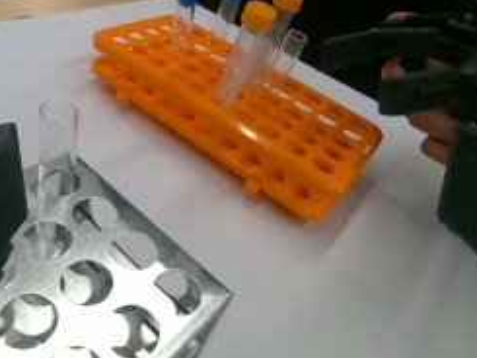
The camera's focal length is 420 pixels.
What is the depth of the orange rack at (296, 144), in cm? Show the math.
True size ≈ 24.1 cm
Edges: (94, 36), (353, 182)
Size in the image = √((353 − 94)² + (182 − 36)²) = 297 px
Distance from the camera = focal length × true size / size in the image = 420 × 24.1 / 297 = 34.1 cm
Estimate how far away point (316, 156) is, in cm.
30.4
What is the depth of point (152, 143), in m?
0.35
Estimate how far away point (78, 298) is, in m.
0.15
